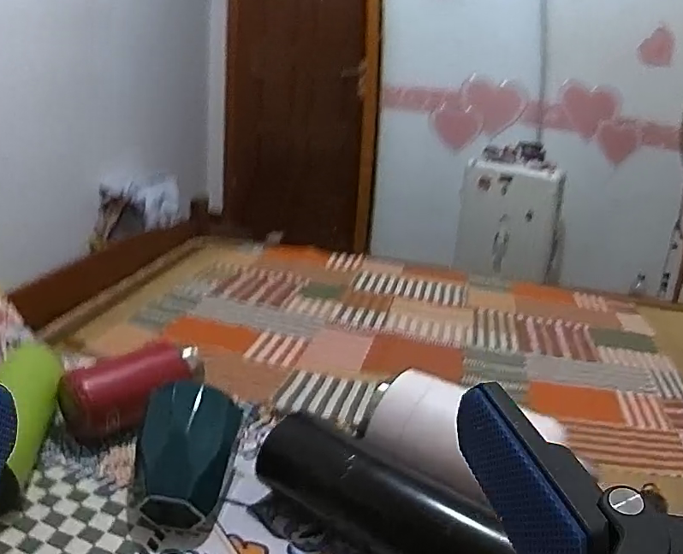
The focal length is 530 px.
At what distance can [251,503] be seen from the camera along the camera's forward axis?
0.347 metres

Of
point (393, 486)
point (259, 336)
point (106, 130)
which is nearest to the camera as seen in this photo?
point (393, 486)

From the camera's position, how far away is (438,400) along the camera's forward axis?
1.156 feet

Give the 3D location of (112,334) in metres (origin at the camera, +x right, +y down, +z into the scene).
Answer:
(-0.435, 0.116, 0.948)

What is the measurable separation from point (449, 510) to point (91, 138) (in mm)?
2002

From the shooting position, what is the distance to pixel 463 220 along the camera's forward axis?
6.174 ft

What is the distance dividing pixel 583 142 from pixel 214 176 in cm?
205.2

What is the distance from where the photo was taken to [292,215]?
3000 mm

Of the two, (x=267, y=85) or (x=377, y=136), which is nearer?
(x=377, y=136)

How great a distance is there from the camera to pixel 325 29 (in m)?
2.640

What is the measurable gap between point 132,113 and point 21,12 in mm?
805

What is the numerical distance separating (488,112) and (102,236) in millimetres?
1660

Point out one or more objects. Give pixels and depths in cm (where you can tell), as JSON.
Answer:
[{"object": "white cup", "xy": [420, 405], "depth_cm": 35.1}, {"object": "red cup", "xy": [121, 389], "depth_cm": 38.6}, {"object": "dark teal faceted cup", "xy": [184, 454], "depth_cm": 30.7}, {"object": "lime green cup", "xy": [26, 415]}, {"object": "black cup", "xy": [385, 509], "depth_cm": 28.5}]

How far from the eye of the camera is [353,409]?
2.632ft

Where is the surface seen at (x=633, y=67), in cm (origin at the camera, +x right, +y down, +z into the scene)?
(128.0, -82.7, 186.7)

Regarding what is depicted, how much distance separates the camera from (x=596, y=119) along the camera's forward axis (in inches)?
77.68

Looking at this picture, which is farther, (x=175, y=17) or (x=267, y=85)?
(x=267, y=85)

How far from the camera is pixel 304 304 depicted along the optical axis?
1.178m
